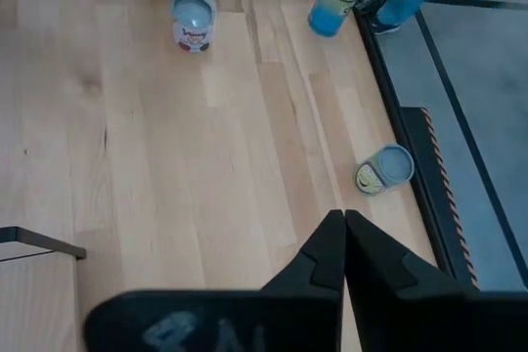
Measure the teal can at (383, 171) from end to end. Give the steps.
True span ≈ 9.8 cm
Edges: (359, 188), (410, 154)
Span in pixels = √((410 - 359)² + (188 - 154)²) = 61 px
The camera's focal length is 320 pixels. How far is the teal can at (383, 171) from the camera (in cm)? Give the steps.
Depth = focal length × true span / span in pixels = 320 × 9.8 / 61 = 51.4 cm
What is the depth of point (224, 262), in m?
0.44
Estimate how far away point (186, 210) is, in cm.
44.1
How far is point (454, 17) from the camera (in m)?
2.21
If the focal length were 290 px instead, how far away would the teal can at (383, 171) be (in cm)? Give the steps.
Depth = focal length × true span / span in pixels = 290 × 9.8 / 61 = 46.6 cm
